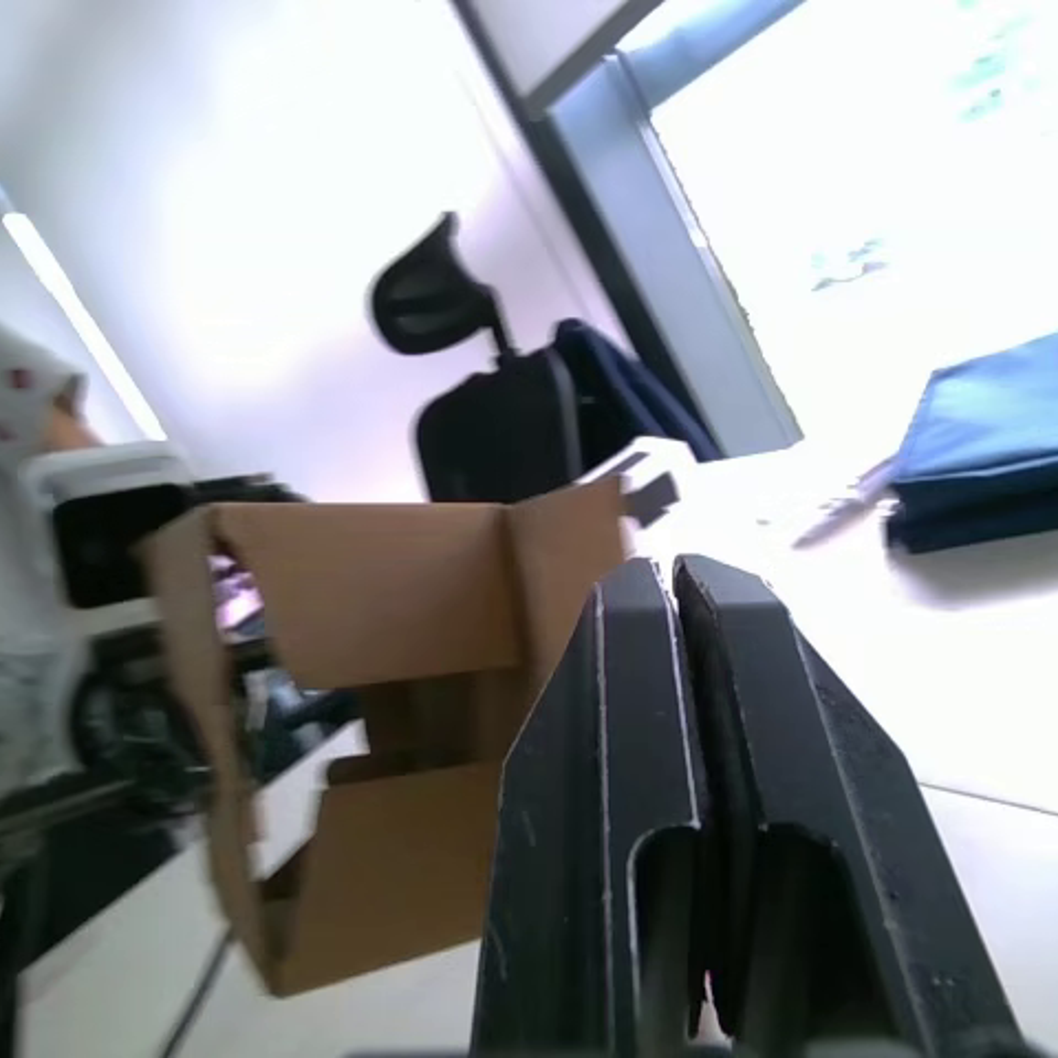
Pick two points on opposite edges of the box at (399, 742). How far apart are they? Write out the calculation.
Real size ≈ 9.4 cm
Opposite edges: (385, 506), (413, 957)
Apparent size = √((413 - 385)² + (957 - 506)²) = 452 px
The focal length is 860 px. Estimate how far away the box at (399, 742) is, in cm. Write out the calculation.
Distance from the camera = focal length · real size / apparent size = 860 · 9.4 / 452 = 17.9 cm
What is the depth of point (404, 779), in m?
0.182
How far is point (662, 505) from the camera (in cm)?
84.7
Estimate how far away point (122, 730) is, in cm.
26.9
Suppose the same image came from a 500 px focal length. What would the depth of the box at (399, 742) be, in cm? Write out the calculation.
Distance from the camera = focal length · real size / apparent size = 500 · 9.4 / 452 = 10.4 cm
